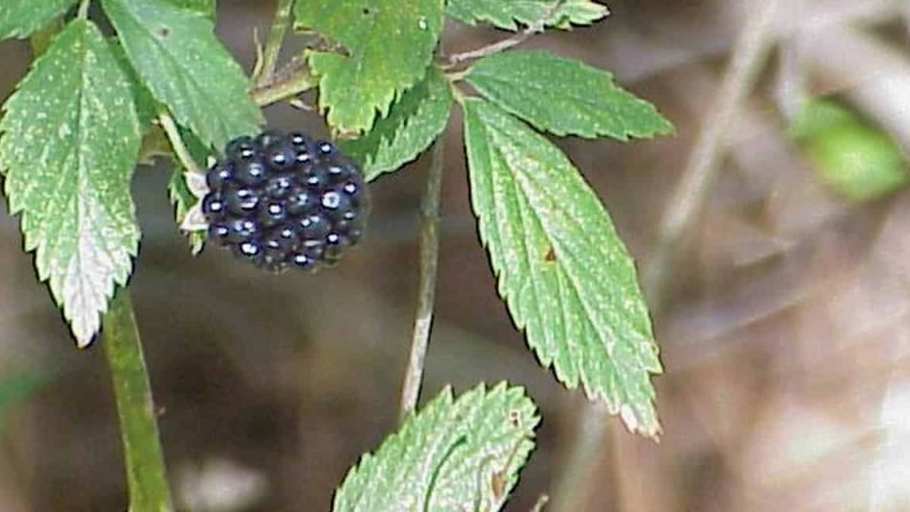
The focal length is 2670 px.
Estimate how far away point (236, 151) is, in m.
0.252
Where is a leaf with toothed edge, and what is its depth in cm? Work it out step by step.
Location: (560, 263)
Endpoints: (475, 101), (647, 433)
Span in the image = sqrt((647 - 475)^2 + (433 - 101)^2) = 374 px
Real span: about 3.6 cm
Depth = focal length * real span / span in the image = 2670 * 3.6 / 374 = 25.7 cm
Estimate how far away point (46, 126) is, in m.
0.248
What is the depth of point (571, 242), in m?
0.260
